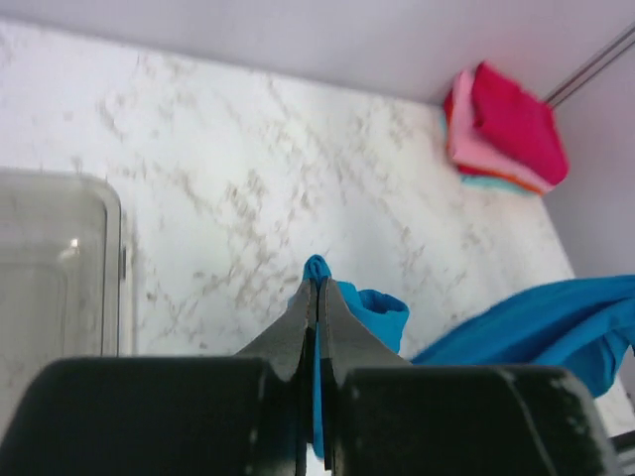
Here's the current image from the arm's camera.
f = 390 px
<question>In the actual world, the surface at x=236, y=60 is how far from the surface at x=129, y=374 in cm?</question>
<answer>74 centimeters</answer>
<question>Range to the surface at x=138, y=319 in cm?</question>
<answer>45 centimeters</answer>
<question>camera to the surface at x=82, y=410 distance pls
Report lengths in cm.</question>
<answer>3 centimeters</answer>
<question>What depth would a depth sensor at the camera report for the surface at x=353, y=350 in cm?</question>
<answer>8 centimeters</answer>
<question>How far from the camera would you say the surface at x=436, y=453 is in cm?</question>
<answer>3 centimeters</answer>
<question>I need the actual distance from the surface at x=103, y=292 to the surface at x=82, y=410, not the on-screen one. Report lengths in cm.</question>
<answer>43 centimeters</answer>
<question>What's the camera's distance to the surface at x=103, y=292 in cm?</question>
<answer>40 centimeters</answer>
